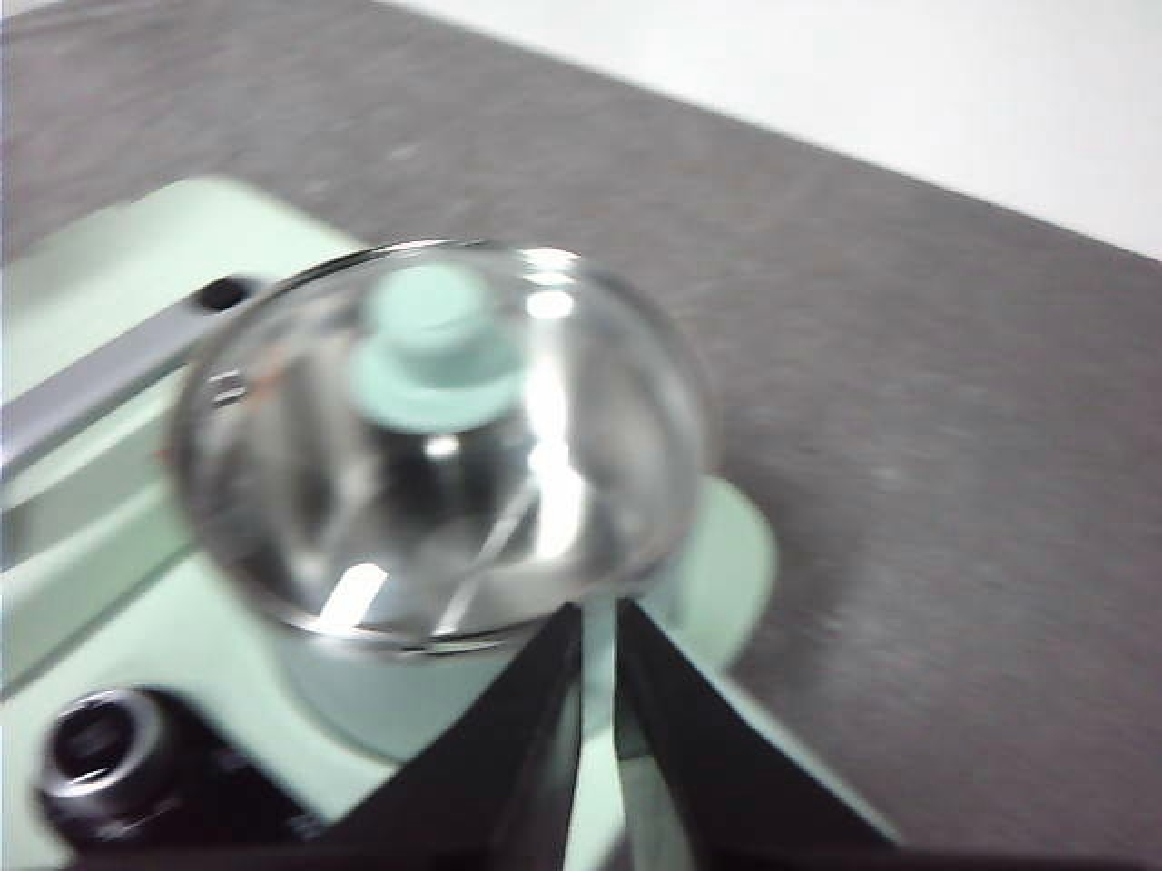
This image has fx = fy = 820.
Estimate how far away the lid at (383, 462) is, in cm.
23.5
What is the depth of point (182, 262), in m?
0.375
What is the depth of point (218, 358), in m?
0.250
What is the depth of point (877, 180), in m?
0.601
